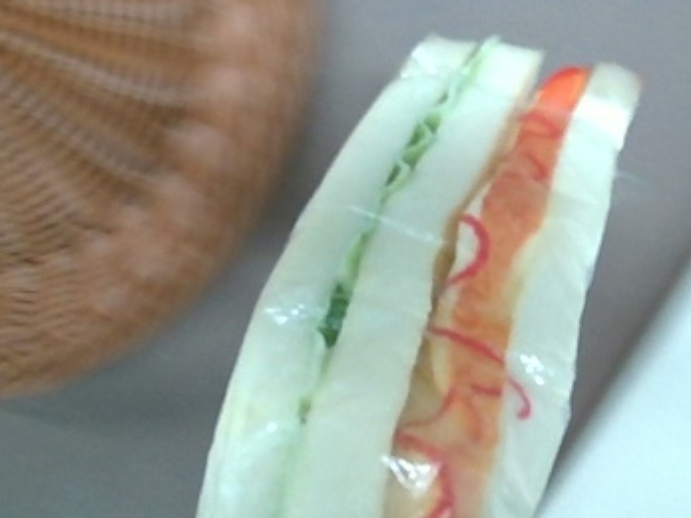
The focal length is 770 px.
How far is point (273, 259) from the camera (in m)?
0.32
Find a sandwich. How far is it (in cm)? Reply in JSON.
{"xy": [393, 417], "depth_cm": 11.0}
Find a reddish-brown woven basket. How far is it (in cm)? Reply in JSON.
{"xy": [48, 12], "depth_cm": 27.1}
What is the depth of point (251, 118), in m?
0.25
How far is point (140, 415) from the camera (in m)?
0.34
